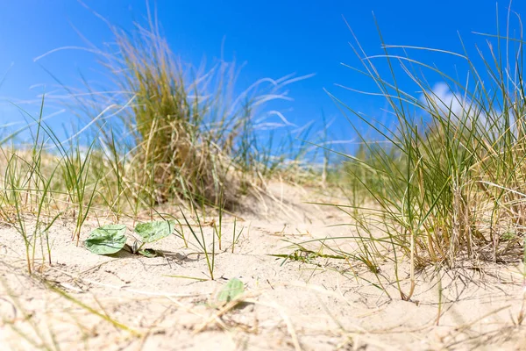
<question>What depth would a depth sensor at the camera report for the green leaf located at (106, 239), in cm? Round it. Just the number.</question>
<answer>92</answer>
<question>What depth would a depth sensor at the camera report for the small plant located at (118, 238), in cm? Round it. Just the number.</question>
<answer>92</answer>
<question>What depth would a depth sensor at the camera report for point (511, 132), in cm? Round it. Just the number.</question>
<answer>95</answer>
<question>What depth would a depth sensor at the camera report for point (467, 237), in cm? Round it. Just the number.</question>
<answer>89</answer>
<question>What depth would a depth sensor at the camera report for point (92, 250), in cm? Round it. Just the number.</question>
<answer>90</answer>
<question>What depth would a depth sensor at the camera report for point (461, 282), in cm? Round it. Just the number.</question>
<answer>84</answer>
